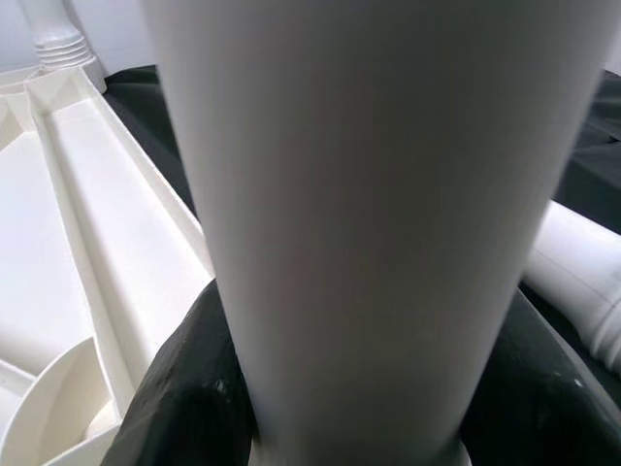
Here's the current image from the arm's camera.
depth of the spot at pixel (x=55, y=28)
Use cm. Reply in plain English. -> The spot at pixel (x=55, y=28) sits 43.6 centimeters from the camera.
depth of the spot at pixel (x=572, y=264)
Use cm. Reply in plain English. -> The spot at pixel (x=572, y=264) sits 14.6 centimeters from the camera.
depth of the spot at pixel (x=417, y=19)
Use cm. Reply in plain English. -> The spot at pixel (x=417, y=19) sits 3.9 centimeters from the camera.
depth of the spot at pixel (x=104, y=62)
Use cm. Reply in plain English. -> The spot at pixel (x=104, y=62) sits 47.3 centimeters from the camera.
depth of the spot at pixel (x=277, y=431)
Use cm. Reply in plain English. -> The spot at pixel (x=277, y=431) sits 6.1 centimeters from the camera.
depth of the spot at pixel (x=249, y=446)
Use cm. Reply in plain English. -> The spot at pixel (x=249, y=446) sits 6.3 centimeters from the camera.
